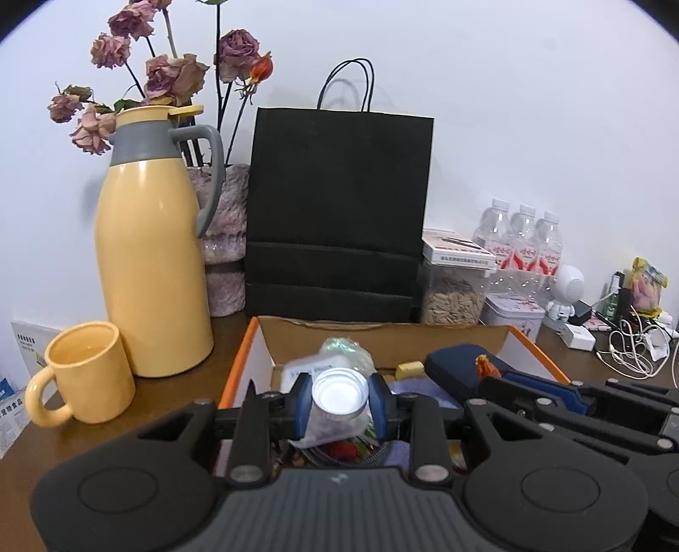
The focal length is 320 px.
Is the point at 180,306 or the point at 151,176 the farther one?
the point at 180,306

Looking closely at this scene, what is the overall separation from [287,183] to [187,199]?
0.153 metres

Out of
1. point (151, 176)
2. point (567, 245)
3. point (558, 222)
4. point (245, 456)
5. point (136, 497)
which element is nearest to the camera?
point (136, 497)

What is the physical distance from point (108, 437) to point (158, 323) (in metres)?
0.140

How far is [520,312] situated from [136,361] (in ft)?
1.815

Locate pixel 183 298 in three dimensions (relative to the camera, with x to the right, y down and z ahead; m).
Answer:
(-0.178, -0.009, 0.327)

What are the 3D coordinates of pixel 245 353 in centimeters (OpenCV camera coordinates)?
(-8.7, 4.3, 27.9)

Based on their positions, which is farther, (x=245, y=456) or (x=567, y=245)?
(x=567, y=245)

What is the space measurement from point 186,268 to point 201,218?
60 mm

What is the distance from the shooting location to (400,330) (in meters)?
0.363

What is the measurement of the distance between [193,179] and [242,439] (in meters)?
0.416

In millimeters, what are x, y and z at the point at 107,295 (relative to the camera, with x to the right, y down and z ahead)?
(-266, -13, 288)

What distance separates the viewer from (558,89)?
1.342 feet

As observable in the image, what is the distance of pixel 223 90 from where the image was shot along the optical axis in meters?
0.410

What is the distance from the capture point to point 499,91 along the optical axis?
0.427 m

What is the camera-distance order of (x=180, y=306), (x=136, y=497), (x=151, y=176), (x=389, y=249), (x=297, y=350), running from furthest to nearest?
(x=389, y=249), (x=297, y=350), (x=180, y=306), (x=151, y=176), (x=136, y=497)

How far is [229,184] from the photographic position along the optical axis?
1.331 ft

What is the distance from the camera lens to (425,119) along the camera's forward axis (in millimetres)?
355

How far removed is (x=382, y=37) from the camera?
0.395 meters

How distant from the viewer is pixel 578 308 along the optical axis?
0.552 meters

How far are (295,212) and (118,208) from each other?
241mm

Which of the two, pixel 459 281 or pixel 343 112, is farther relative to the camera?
pixel 459 281

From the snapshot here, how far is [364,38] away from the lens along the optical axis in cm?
39.8
